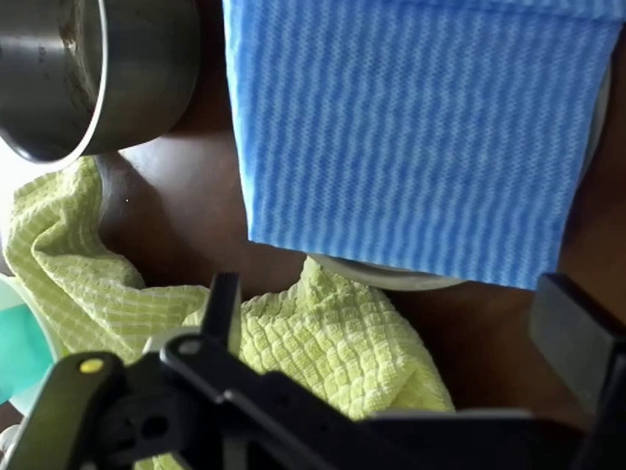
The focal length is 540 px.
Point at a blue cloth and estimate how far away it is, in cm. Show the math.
Location: (416, 66)
Edge pixels: (233, 123), (589, 123)
Size in the image = 589 - 233 = 356 px
Physical size ≈ 13.6 cm
Depth = focal length * physical size / size in the image = 540 * 13.6 / 356 = 20.6 cm
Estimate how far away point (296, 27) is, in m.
0.206
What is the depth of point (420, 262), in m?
0.226
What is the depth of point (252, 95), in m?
0.218
